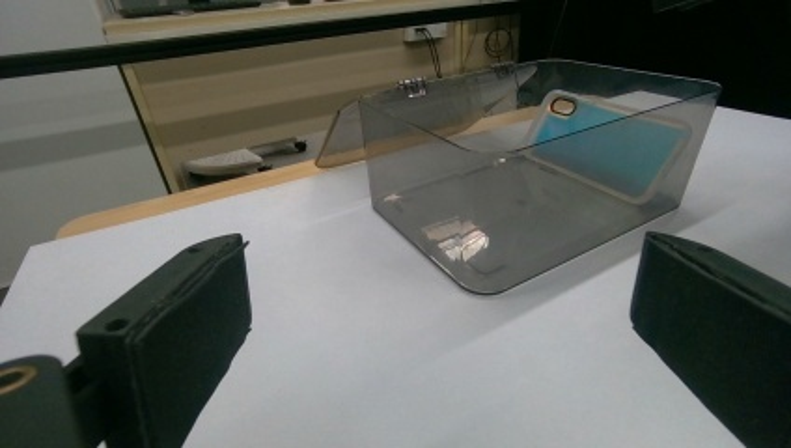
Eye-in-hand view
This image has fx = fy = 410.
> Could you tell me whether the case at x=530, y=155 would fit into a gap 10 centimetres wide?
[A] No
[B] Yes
[A] No
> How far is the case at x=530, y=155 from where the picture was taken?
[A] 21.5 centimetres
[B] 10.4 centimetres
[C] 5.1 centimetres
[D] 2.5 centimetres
[A] 21.5 centimetres
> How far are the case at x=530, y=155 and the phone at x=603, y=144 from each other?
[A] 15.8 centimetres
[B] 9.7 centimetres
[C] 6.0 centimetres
[C] 6.0 centimetres
